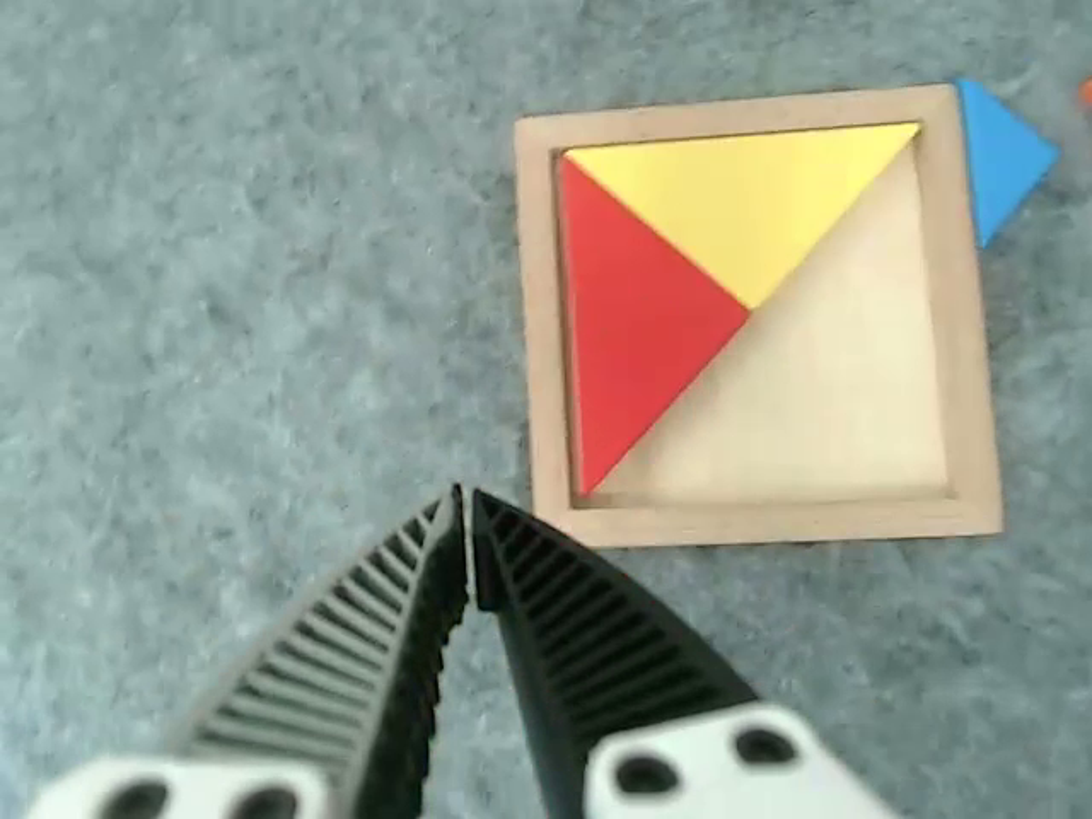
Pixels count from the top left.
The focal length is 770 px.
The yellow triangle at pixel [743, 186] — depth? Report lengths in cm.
approx. 20.1 centimetres

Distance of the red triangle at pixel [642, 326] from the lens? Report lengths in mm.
approx. 200 millimetres

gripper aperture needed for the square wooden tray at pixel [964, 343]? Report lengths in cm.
approx. 11.5 centimetres

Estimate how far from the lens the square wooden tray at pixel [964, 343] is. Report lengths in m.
approx. 0.193 metres

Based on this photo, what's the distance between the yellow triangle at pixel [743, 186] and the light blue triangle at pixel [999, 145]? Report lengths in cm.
approx. 6.5 centimetres

